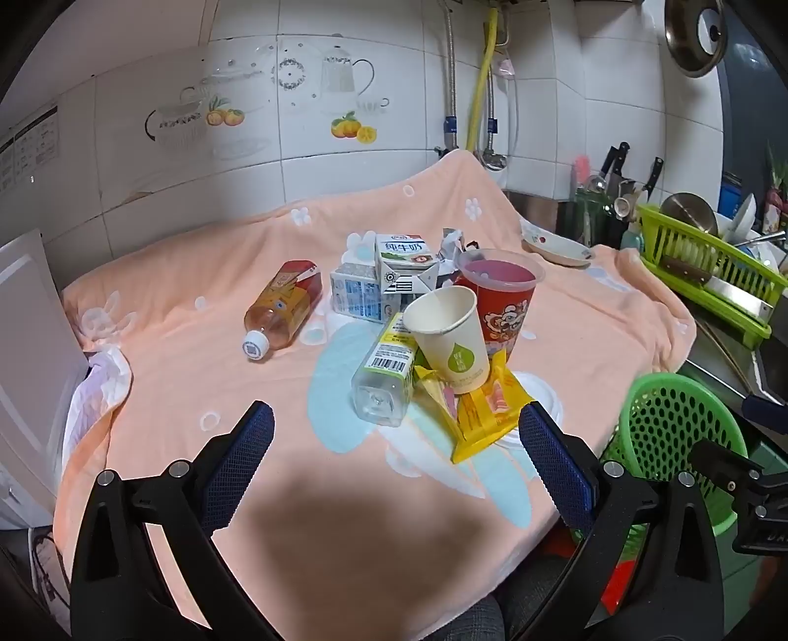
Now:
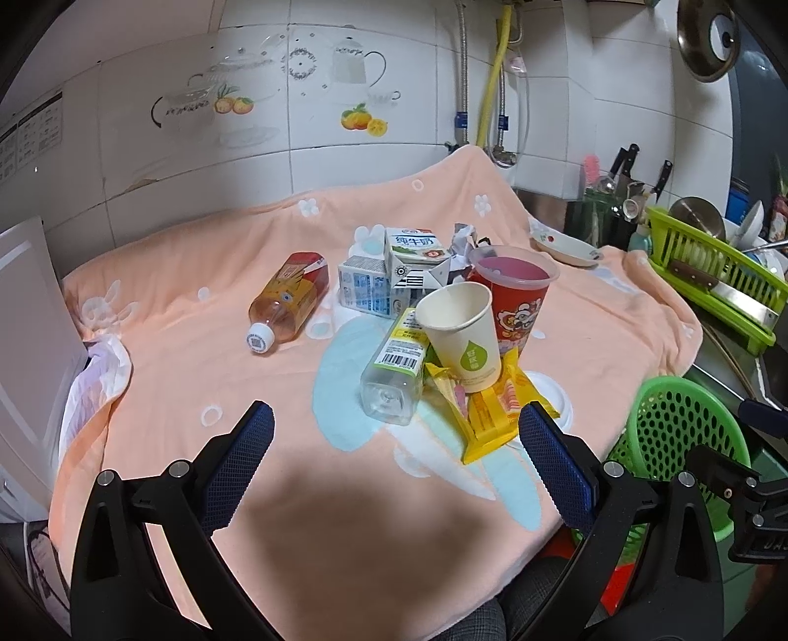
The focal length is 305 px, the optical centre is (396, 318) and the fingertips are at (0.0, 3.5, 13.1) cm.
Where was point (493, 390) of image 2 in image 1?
[482, 391]
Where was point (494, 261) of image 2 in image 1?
[481, 264]
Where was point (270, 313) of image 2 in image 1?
[264, 321]
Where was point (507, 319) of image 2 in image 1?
[494, 321]
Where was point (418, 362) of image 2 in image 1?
[406, 365]
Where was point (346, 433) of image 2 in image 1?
[340, 436]
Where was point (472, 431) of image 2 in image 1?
[460, 431]
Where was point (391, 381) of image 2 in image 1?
[382, 384]
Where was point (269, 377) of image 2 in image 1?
[265, 383]
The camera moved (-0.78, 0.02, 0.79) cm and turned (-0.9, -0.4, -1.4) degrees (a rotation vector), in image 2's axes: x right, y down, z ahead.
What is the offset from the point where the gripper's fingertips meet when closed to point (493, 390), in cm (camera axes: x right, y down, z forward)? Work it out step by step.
Same point in image 1: (482, 391)
Lens distortion: too large to triangulate
Depth by eye ≈ 25.6 cm
Right of the camera ≈ 8.7 cm
Down from the camera ≈ 6.4 cm
Offset = (right, down, depth) − fingertips = (8.7, 6.4, 25.6) − (0.0, 3.5, 13.1) = (8.7, 2.9, 12.5) cm
Between the fingers? no
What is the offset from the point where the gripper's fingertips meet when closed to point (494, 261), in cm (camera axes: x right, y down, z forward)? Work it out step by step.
Same point in image 1: (481, 264)
Lens distortion: small
With the camera's turn undone = (481, 264) rotated by (0.9, 0.4, 1.4) degrees = (485, 261)
Disparity in x = 485 − 494 = -9 px, too small to triangulate
Depth by eye ≈ 31.3 cm
Right of the camera ≈ 10.6 cm
Down from the camera ≈ -6.2 cm
Offset = (right, down, depth) − fingertips = (10.6, -6.2, 31.3) − (0.0, 3.5, 13.1) = (10.6, -9.7, 18.2) cm
Between the fingers? no
